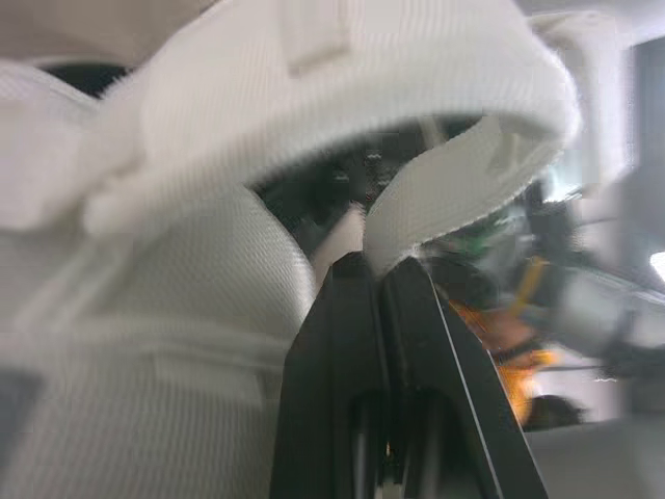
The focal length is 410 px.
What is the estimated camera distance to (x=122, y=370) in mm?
62

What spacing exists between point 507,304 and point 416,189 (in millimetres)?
273

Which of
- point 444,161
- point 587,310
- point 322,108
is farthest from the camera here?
point 587,310

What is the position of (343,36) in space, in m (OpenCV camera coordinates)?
(0.001, -0.028, 0.053)

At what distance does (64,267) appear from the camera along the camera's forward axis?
0.061 m

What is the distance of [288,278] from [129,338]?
38 millimetres

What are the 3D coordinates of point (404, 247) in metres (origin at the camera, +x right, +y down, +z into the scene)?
(0.013, 0.000, 0.076)

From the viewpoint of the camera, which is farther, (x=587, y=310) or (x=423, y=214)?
(x=587, y=310)

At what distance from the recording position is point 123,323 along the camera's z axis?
6.5cm

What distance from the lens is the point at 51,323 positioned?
0.060 m

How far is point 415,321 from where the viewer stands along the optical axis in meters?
0.065

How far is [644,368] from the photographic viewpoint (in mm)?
279

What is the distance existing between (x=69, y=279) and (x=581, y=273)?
333 millimetres

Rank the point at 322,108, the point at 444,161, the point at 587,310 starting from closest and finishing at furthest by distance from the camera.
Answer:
the point at 322,108, the point at 444,161, the point at 587,310

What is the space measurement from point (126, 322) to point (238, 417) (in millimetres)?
25

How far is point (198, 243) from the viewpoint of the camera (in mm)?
73

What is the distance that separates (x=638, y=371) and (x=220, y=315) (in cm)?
31.7

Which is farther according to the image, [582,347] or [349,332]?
[582,347]

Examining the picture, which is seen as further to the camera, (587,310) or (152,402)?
(587,310)

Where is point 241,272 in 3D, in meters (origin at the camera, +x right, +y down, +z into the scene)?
(-0.019, 0.005, 0.081)

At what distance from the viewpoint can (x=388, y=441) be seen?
6.2 cm

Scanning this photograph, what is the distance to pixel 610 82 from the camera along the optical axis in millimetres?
88

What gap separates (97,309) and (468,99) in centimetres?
6.4
